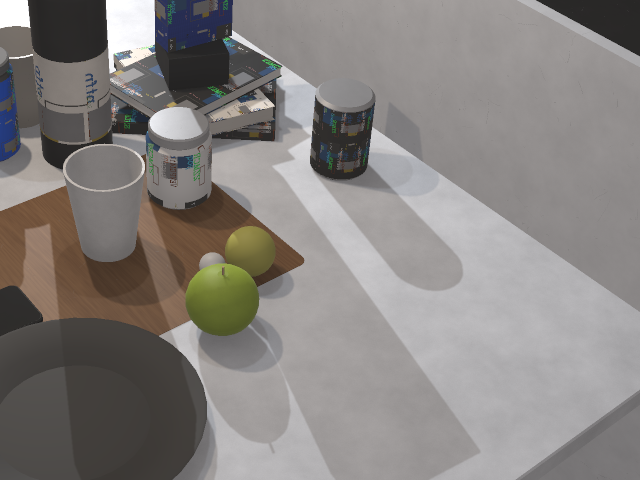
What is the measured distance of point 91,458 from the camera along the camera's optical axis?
109.3cm

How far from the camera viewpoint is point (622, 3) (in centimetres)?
364.1

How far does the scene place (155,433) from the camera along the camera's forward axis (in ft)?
3.67

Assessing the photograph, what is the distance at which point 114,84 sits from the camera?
149.7cm

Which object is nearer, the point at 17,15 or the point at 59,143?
the point at 59,143

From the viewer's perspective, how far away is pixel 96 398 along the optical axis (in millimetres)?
1151

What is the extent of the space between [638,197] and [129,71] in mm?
667

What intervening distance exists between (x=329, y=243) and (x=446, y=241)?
14.1 centimetres

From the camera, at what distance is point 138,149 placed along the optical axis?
148.6cm

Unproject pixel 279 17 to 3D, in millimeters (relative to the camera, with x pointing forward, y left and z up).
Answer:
(1820, 63, 348)

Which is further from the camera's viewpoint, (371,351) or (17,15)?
(17,15)

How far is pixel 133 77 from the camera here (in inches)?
59.57

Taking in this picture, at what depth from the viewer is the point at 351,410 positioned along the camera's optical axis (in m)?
1.17

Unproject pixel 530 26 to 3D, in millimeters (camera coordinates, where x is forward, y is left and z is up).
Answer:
(1427, -258, 262)

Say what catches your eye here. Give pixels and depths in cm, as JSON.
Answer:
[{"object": "cup", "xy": [105, 209], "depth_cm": 125.4}, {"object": "box", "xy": [194, 65], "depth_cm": 148.2}]

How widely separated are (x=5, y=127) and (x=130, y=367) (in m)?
0.40

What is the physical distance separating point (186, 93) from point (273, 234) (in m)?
0.25
